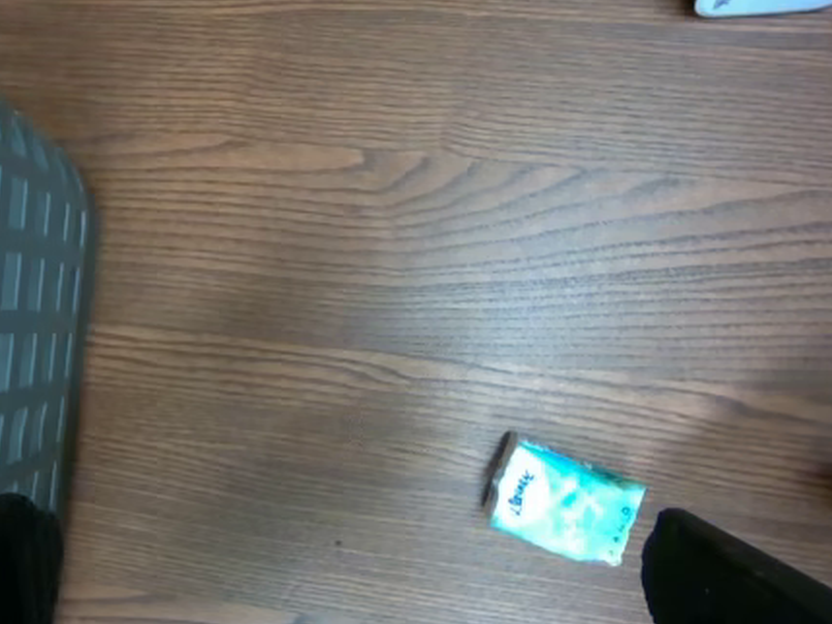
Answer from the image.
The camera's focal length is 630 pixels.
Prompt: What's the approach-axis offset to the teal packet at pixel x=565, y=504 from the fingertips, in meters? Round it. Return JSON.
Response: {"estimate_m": 0.19}

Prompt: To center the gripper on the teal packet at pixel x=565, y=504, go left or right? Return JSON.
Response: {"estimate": "right"}

